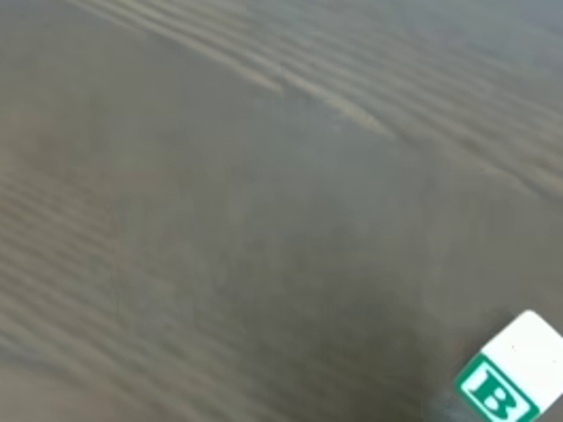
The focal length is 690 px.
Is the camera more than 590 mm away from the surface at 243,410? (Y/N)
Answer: N
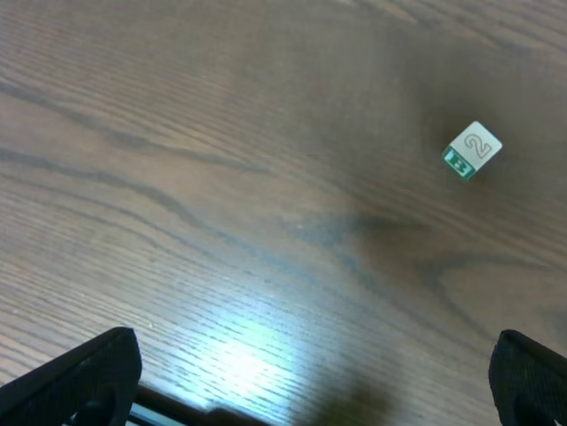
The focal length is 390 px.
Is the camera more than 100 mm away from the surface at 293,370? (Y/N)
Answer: Y
